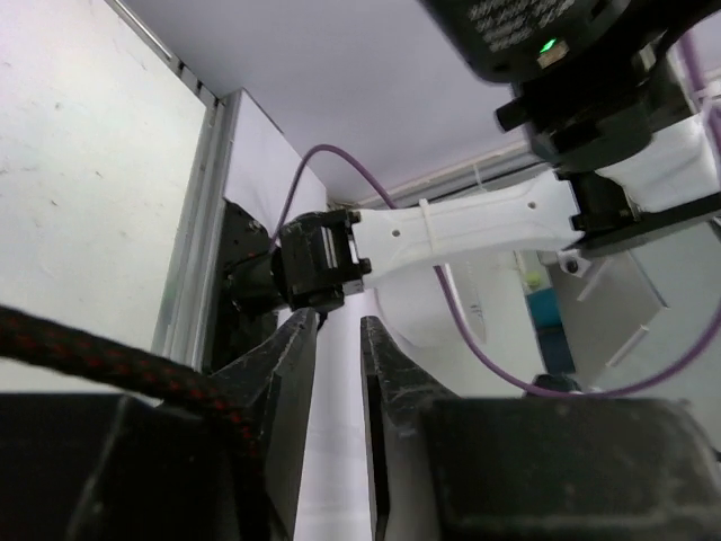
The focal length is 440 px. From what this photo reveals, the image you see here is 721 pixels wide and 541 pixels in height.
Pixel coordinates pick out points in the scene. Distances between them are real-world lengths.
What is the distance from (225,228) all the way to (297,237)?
4.62 inches

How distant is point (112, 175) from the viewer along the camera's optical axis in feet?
1.195

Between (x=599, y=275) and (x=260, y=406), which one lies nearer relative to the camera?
(x=260, y=406)

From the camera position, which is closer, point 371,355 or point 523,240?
point 371,355

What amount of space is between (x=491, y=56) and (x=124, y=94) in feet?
1.243

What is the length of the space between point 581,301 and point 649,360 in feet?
0.592

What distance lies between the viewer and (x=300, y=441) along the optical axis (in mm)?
115

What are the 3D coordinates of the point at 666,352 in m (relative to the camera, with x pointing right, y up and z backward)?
(0.426, -0.105, -0.593)

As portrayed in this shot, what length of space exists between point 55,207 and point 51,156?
41 mm

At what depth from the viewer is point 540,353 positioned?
215.8 centimetres

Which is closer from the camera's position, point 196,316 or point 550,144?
point 550,144

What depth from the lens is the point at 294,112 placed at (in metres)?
0.628

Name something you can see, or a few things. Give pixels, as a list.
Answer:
- braided cable (113, 363)

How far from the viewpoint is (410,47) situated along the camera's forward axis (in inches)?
21.53

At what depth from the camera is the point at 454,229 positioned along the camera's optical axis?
1.263 ft

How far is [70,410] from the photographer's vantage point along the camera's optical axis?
3.4 centimetres

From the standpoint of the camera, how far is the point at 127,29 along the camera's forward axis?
42.9cm

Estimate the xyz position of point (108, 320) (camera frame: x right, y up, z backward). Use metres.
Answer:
(-0.179, -0.034, -0.324)
